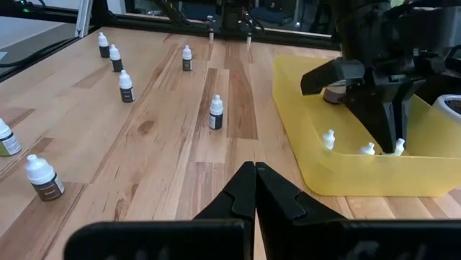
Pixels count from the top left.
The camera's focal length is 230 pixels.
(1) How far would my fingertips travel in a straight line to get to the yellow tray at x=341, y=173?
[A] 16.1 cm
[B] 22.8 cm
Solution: [A] 16.1 cm
